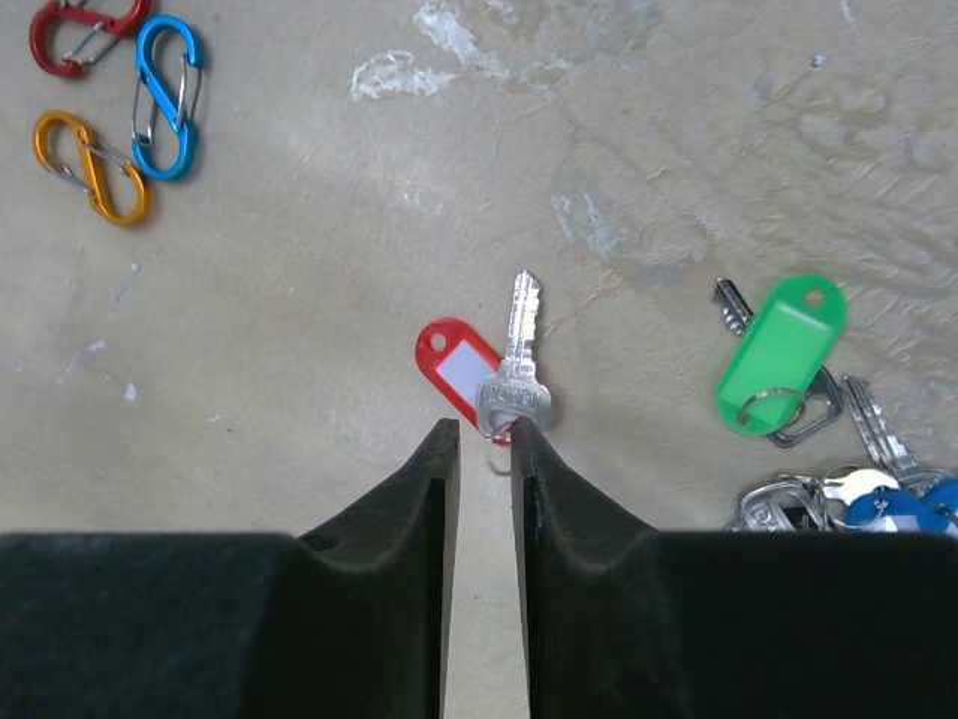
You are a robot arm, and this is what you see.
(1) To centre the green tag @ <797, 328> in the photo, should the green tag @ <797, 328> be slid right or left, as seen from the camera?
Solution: left
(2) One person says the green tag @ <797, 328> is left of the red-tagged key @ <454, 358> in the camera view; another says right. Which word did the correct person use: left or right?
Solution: right
